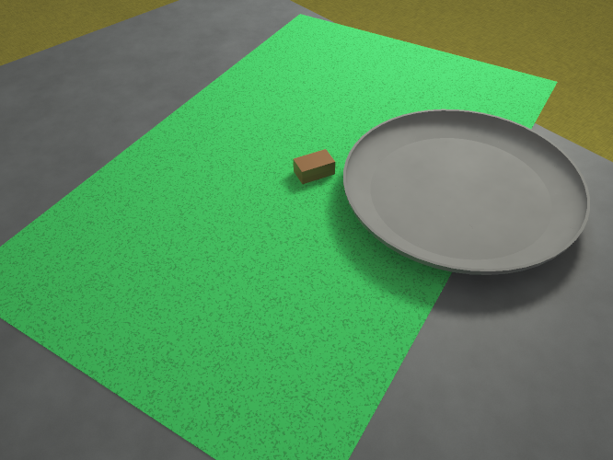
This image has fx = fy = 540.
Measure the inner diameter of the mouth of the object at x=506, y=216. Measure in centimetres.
24.8 cm.
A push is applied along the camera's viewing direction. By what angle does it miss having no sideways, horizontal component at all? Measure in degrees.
43°.
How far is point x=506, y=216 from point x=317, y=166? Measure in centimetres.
20.9 cm.
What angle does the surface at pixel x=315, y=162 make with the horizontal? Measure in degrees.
1°.
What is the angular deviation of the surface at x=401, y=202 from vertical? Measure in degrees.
90°.
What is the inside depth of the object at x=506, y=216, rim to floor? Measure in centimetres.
2.0 cm.
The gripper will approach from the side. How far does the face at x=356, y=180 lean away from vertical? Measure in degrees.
65°.
